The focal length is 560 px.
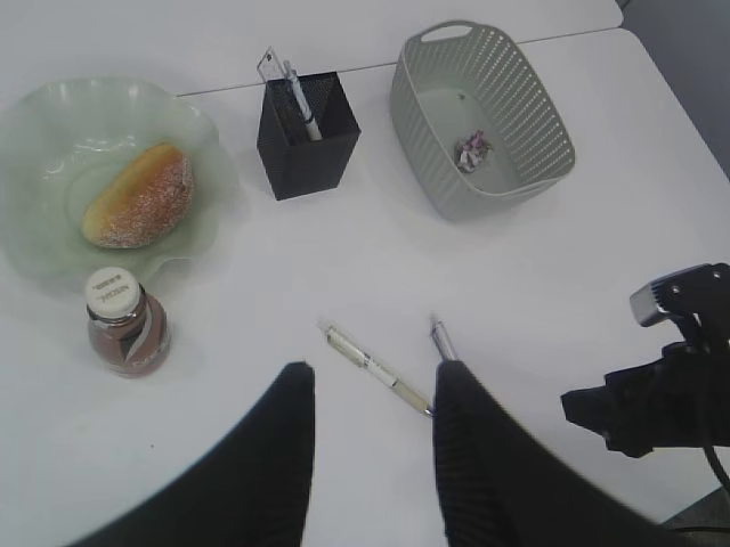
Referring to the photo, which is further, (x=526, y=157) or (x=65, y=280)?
(x=526, y=157)

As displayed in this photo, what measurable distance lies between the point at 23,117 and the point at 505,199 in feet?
1.52

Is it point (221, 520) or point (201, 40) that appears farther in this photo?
point (201, 40)

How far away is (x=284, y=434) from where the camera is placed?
0.287ft

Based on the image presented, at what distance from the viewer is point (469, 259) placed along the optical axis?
24.77 inches

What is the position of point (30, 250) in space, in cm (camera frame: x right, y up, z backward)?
(-28.9, 0.4, -48.6)

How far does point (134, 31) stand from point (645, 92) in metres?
0.68

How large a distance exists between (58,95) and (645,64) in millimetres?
771

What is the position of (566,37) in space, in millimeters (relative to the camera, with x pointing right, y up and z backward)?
(286, 313, -811)

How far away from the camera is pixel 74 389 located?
18.97 inches

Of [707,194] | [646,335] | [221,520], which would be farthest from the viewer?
[707,194]

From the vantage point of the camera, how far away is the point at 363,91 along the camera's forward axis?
68.3 cm

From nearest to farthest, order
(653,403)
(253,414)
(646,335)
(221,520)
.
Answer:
(221,520) < (253,414) < (653,403) < (646,335)

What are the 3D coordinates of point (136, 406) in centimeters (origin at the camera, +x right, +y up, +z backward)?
(-19.9, -13.1, -48.8)

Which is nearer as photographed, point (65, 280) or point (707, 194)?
point (65, 280)

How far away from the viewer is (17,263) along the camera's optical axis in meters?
0.47

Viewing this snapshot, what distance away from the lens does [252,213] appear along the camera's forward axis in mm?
585

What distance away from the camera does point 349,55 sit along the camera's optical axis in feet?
2.29

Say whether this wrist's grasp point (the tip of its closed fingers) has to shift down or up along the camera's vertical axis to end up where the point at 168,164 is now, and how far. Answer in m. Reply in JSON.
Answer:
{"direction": "up", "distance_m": 0.115}

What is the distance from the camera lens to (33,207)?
516 mm

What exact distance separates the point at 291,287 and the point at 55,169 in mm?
252

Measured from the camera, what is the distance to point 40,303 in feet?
1.64

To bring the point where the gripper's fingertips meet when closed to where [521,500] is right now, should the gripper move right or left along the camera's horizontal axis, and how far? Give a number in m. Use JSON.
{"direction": "right", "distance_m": 0.017}

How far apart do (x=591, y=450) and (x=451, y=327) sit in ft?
0.62

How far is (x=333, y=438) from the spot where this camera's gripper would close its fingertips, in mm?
422

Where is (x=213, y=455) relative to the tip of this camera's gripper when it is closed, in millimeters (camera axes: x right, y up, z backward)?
(-25, 2, 38)

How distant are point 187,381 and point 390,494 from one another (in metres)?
0.21
